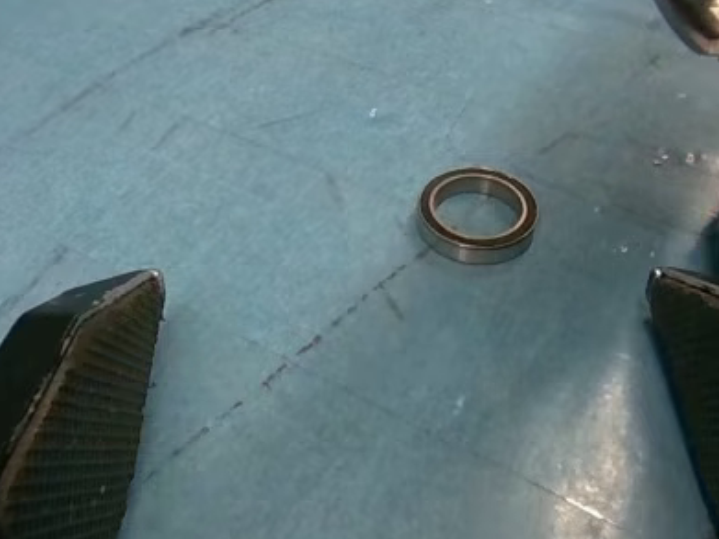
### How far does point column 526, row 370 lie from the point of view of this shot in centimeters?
approx. 10.5 cm

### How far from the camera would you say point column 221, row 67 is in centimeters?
approx. 16.3 cm

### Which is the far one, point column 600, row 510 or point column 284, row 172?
point column 284, row 172

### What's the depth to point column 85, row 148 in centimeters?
approx. 14.4 cm

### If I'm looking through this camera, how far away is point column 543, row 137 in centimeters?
approx. 14.1 cm

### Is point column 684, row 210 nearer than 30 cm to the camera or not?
yes

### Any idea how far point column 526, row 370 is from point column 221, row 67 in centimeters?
approx. 10.0 cm

